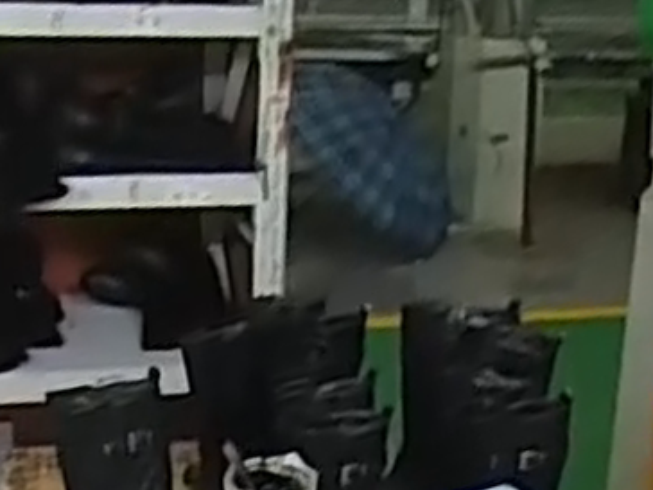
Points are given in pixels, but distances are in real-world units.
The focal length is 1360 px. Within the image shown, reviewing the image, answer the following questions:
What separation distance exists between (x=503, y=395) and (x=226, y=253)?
1210 millimetres

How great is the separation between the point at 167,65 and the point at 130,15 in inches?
14.05

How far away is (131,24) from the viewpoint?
7.492 ft

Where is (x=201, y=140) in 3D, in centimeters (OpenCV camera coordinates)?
(-21.7, -18.1, 237.6)

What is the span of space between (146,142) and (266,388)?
774 mm

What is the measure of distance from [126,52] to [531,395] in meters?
1.195

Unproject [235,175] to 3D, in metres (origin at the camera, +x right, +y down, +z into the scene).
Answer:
(-0.160, -0.123, 2.410)

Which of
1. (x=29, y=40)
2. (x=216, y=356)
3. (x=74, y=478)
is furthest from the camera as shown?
(x=29, y=40)

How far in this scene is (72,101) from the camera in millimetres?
2314

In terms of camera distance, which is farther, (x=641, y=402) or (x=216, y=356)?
(x=641, y=402)

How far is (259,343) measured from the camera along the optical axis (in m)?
1.710

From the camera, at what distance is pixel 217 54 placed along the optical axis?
2695mm

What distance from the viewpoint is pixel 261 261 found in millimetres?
2428

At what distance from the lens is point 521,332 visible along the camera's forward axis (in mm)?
1726

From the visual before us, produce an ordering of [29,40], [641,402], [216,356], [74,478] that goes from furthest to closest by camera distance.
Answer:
1. [641,402]
2. [29,40]
3. [216,356]
4. [74,478]

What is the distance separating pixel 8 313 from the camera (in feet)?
7.983

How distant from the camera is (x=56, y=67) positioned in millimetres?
2296

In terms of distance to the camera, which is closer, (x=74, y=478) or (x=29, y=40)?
(x=74, y=478)

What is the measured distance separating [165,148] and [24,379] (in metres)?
0.467

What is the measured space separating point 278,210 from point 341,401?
2.678ft

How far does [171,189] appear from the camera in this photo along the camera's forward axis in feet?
7.758

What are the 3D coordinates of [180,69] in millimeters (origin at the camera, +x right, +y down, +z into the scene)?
(-284, -341, 2657)
